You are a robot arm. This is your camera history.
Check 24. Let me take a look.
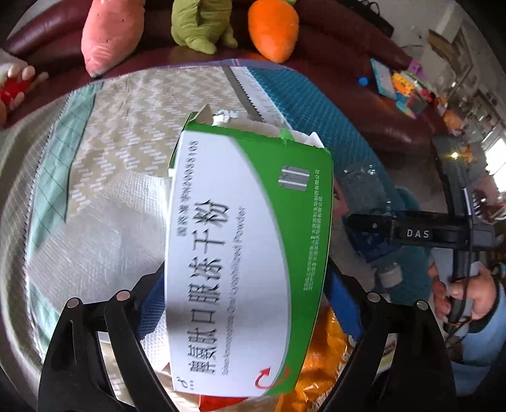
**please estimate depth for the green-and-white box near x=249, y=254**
Looks like 3 inches.

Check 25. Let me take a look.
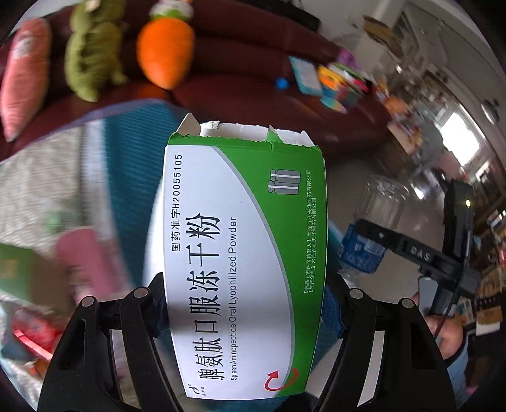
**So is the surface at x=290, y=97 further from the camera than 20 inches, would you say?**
yep

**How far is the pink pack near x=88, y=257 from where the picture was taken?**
I'd estimate 6 inches.

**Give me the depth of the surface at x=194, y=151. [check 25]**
Close to 3 inches.

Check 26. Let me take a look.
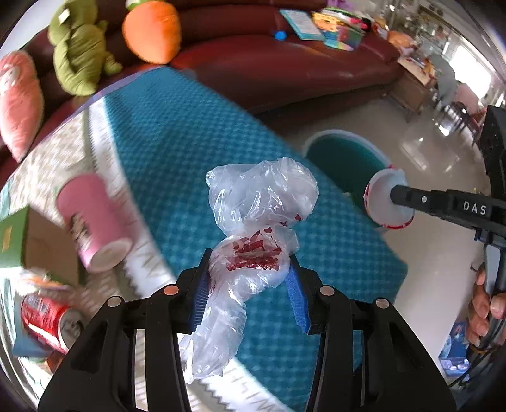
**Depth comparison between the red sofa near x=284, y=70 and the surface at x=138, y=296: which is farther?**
The red sofa near x=284, y=70.

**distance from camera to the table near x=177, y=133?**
Somewhere near 10 inches.

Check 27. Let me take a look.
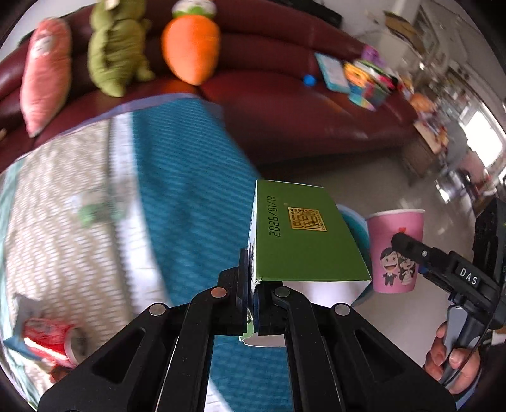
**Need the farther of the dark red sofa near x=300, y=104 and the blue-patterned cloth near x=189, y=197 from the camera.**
Farther: the dark red sofa

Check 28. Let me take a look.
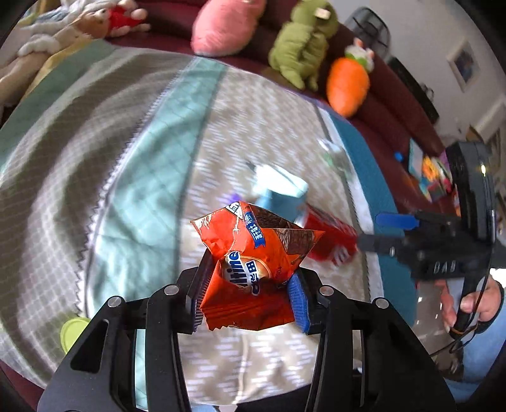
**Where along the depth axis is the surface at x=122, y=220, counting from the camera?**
It's about 6 inches away.

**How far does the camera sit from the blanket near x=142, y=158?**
The blanket near x=142, y=158 sits about 8 inches away.

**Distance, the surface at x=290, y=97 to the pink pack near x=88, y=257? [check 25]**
Somewhere around 41 inches.

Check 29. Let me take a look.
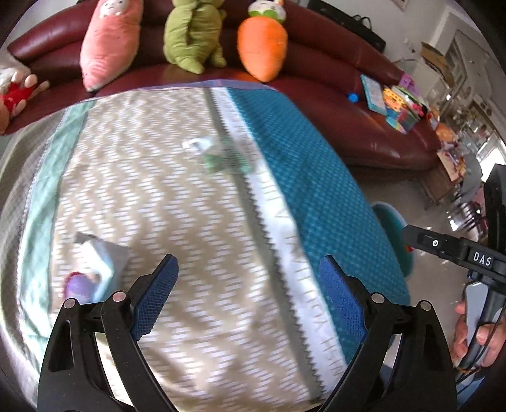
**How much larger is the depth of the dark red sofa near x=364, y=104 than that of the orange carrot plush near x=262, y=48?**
16 inches behind.

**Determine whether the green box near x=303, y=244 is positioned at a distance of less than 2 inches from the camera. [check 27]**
nope

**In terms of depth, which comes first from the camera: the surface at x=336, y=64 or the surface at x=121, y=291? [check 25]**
The surface at x=121, y=291 is in front.

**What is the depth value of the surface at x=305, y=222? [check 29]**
Looks like 11 inches.

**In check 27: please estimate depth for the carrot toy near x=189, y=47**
The camera is 21 inches from the carrot toy near x=189, y=47.

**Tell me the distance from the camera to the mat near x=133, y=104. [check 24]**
It's 10 inches away.

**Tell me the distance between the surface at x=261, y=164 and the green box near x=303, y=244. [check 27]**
It comes to 21 inches.

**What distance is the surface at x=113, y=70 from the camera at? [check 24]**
16 inches.

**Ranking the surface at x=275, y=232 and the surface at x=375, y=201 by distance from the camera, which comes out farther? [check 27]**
The surface at x=375, y=201 is the more distant one.

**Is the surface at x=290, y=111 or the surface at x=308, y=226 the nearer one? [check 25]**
The surface at x=308, y=226 is closest.

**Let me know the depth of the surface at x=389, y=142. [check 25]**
It's roughly 54 inches from the lens.

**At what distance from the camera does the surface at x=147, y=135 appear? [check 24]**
Looks like 9 inches.

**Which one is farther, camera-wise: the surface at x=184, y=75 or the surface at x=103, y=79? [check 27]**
The surface at x=184, y=75.

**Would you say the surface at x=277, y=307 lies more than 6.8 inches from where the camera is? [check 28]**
nope

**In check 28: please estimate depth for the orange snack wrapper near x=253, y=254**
I'd estimate 4 inches.

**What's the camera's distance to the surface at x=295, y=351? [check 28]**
That's 6 inches.

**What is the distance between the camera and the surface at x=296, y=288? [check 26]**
3 inches.

